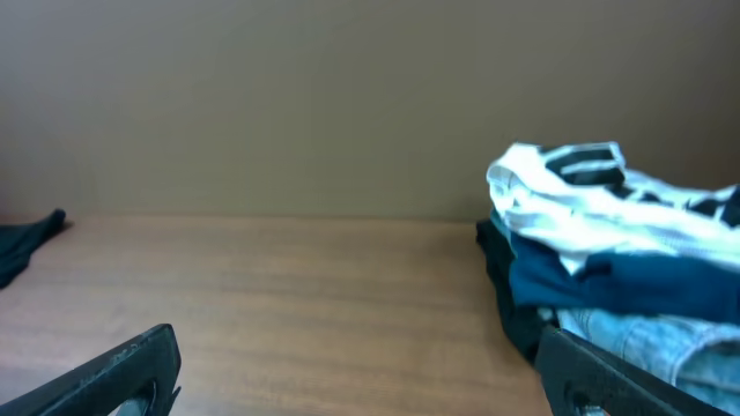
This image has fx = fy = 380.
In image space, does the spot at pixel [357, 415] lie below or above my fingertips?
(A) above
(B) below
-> (B) below
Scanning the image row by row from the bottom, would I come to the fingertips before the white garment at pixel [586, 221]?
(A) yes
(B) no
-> (A) yes
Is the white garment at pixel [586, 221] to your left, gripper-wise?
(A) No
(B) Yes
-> (A) No
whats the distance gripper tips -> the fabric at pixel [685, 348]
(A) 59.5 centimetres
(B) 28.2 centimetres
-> (B) 28.2 centimetres
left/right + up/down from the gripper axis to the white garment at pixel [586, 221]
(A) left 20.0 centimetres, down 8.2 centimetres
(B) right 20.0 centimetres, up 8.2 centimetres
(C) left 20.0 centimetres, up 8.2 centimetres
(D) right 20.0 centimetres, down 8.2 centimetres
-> (D) right 20.0 centimetres, down 8.2 centimetres
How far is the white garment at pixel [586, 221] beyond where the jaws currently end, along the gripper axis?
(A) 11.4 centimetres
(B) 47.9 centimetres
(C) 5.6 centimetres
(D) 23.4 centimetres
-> (D) 23.4 centimetres
